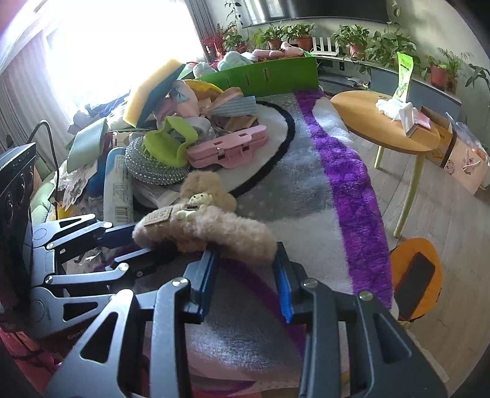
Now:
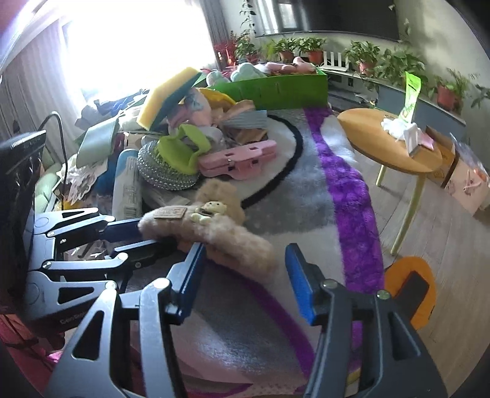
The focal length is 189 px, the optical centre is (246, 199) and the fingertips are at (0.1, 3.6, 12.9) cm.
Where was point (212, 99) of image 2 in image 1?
[198, 90]
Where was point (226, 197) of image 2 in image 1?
[210, 187]
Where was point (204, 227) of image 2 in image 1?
[191, 223]
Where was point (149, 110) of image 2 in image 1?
[134, 106]
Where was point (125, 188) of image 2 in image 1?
[115, 187]
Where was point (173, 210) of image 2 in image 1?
[160, 213]
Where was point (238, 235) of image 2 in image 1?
[226, 223]
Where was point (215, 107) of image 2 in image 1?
[203, 97]
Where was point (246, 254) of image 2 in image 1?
[237, 241]
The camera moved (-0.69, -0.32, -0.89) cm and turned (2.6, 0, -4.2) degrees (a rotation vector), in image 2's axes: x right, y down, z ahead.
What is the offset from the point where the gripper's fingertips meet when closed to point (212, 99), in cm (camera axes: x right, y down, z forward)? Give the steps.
Match in image 1: (198, 90)
Lens distortion: too large to triangulate
Estimated depth ≈ 25.7 cm
Right of the camera ≈ -5.3 cm
Down from the camera ≈ -15.4 cm
Offset = (right, down, depth) − fingertips = (-5.3, -15.4, 25.7) − (0.1, 3.6, 12.9) = (-5.4, -19.0, 12.8) cm
Would the fingertips close on that exact spot? no
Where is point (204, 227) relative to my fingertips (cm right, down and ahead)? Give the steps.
Match in image 1: (191, 223)
Lens distortion: small
Without the rotation = (191, 223) rotated by (-2.6, 0, 4.2) degrees = (189, 228)
Shift in x = 189 − 204 = -15 px
Pixels from centre = 189 − 246 = -57 px
Depth = (focal length × move right − pixels from centre × move ahead) / shift = (189 × (-0.69) − (-57) × (-0.89)) / (-15) = (-130.41 − 50.73) / (-15) = -181.14 / (-15) = 12.1 cm
Right of the camera ≈ -2.8 cm
Down from the camera ≈ 1.9 cm
Offset = (right, down, depth) − fingertips = (-2.8, 1.9, 12.1) − (0.1, 3.6, 12.9) = (-2.9, -1.7, -0.8) cm
Would the fingertips close on that exact spot? no
